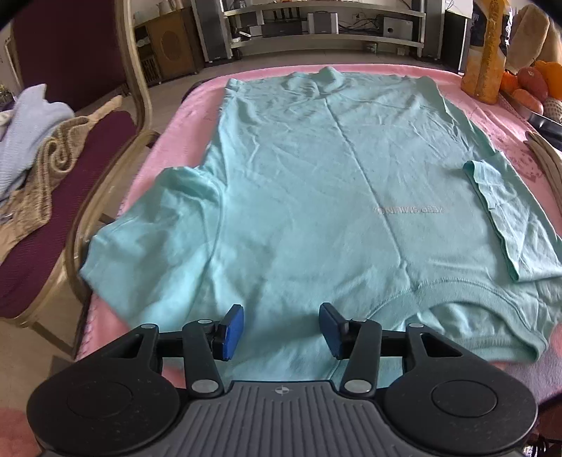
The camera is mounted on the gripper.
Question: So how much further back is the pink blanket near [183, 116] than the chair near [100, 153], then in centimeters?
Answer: 9.3 centimetres

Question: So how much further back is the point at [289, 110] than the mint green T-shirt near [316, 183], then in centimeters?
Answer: 8.9 centimetres

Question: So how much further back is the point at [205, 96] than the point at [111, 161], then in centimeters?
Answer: 11.6 centimetres

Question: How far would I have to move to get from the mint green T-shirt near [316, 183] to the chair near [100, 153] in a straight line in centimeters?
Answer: 27.4 centimetres

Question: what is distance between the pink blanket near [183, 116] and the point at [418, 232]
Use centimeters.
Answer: 36.8 centimetres

